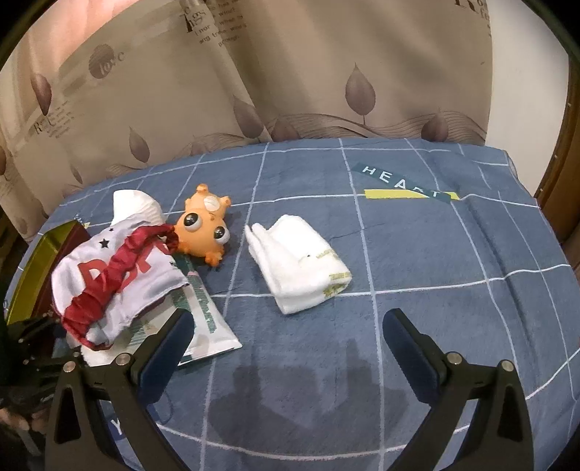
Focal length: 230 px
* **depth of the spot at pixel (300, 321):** 162 mm
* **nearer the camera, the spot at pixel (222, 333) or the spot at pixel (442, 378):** The spot at pixel (442, 378)
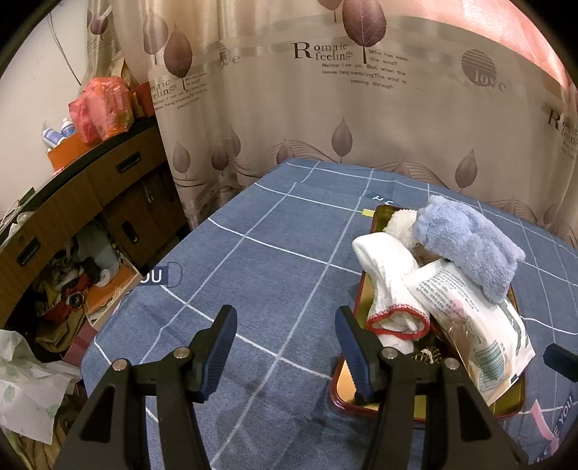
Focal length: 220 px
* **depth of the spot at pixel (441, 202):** 157 mm
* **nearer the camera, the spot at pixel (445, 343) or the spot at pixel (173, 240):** The spot at pixel (445, 343)
